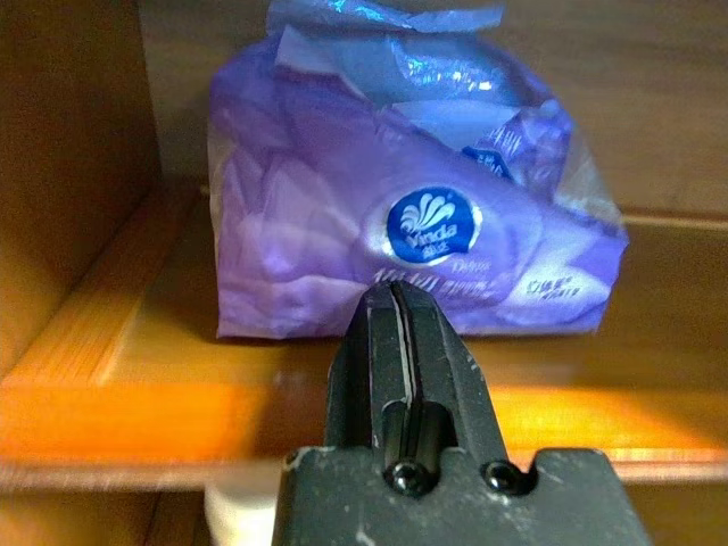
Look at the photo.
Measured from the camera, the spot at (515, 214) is 0.119 m away.
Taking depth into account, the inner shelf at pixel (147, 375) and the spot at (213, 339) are 0.020 m apart.
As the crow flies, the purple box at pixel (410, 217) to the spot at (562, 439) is 0.068 m.
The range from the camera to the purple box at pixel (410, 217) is 0.113 m.
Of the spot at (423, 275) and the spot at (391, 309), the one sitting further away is the spot at (423, 275).
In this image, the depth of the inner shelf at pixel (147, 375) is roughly 0.117 m.
